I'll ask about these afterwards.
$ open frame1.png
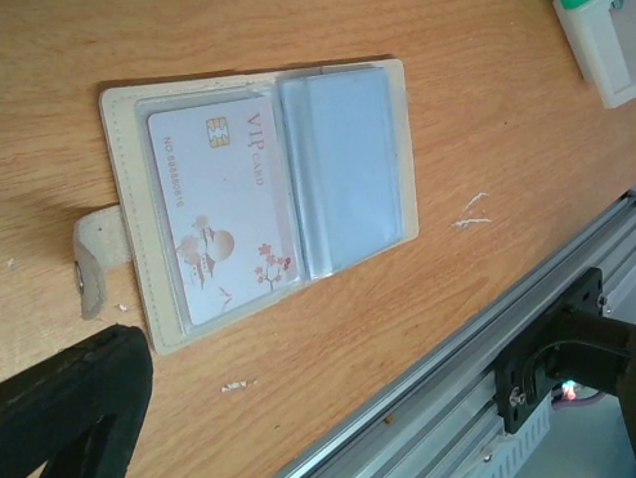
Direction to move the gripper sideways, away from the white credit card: right.
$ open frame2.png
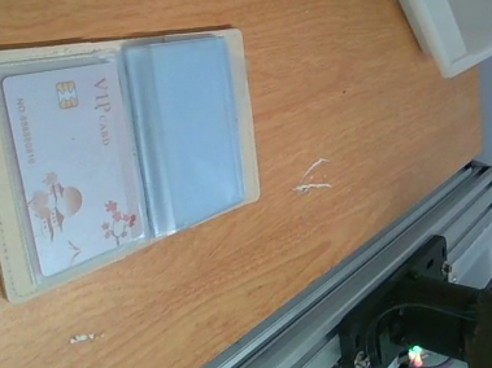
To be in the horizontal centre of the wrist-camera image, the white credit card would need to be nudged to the right.
